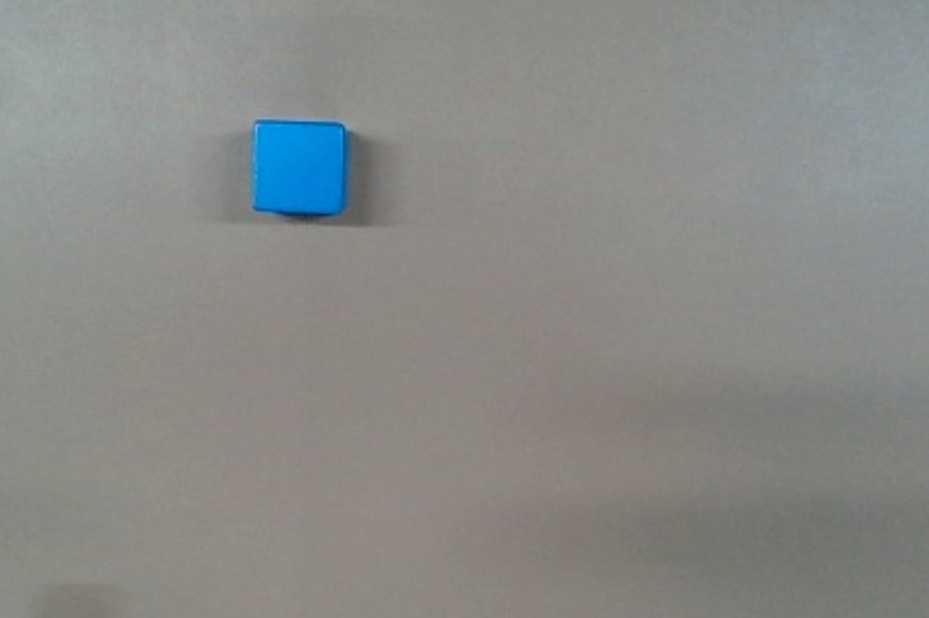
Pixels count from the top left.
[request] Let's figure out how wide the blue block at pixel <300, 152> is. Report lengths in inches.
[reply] about 2.0 in
